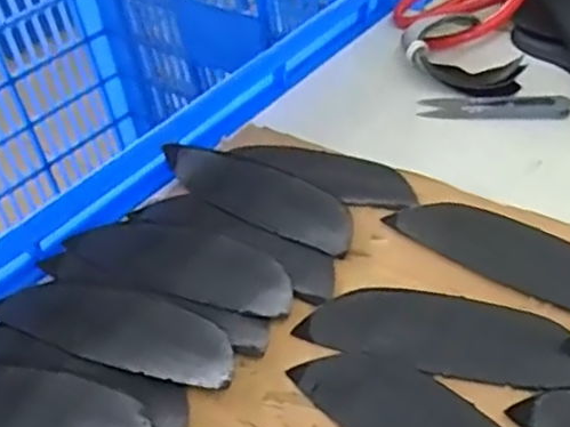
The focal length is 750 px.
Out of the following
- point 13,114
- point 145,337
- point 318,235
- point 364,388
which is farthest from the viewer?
point 13,114

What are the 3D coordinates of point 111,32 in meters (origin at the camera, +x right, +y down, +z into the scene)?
(-0.224, -0.236, 0.992)

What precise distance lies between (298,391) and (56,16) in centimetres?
72.5

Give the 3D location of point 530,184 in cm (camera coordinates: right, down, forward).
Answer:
(15.3, -1.8, 45.5)

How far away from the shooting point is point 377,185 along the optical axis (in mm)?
458

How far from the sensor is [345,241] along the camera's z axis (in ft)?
1.391

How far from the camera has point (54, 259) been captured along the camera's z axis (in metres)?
0.454

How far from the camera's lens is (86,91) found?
1.007 metres

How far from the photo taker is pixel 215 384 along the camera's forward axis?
0.356 meters

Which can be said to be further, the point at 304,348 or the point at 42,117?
the point at 42,117

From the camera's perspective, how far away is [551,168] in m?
0.463

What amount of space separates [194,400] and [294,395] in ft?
0.154

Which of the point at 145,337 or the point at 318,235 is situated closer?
the point at 145,337

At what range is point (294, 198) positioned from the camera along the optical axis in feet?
1.486

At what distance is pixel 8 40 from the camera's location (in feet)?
2.941

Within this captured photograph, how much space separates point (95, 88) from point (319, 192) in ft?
2.098

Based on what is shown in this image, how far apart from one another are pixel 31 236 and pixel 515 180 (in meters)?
0.291

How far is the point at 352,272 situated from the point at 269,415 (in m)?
0.094

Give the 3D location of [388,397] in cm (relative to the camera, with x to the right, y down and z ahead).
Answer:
(4.8, 8.4, 34.0)

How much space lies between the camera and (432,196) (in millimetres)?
443

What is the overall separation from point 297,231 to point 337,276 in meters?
0.044

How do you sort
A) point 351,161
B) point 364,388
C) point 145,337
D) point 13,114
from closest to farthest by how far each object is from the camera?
point 364,388, point 145,337, point 351,161, point 13,114
